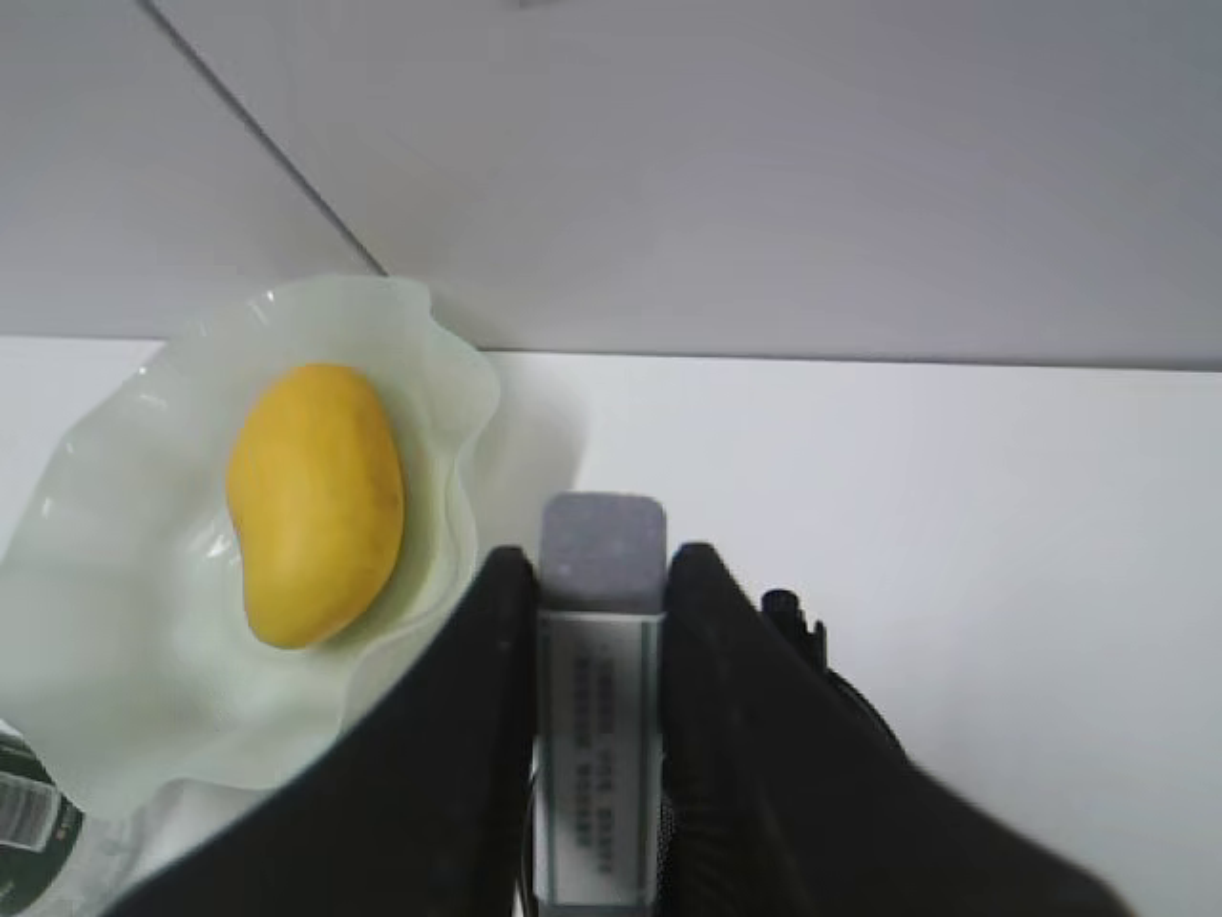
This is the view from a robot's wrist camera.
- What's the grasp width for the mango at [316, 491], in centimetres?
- approx. 6.5 centimetres
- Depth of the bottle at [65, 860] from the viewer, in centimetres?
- approx. 32.3 centimetres
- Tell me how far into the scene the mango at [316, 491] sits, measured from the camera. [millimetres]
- approx. 346 millimetres
